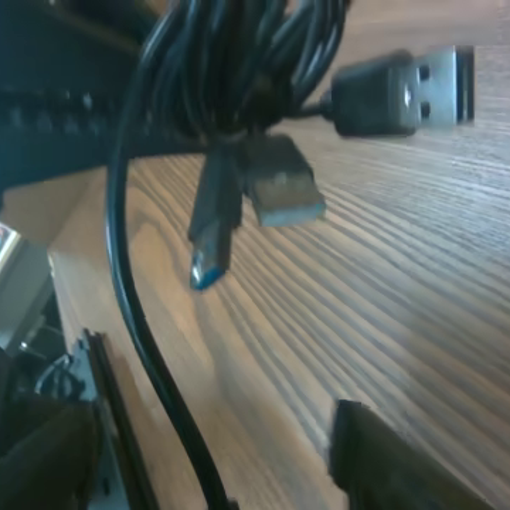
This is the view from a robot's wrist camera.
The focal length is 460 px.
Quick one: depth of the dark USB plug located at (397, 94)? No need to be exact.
Roughly 0.08 meters.
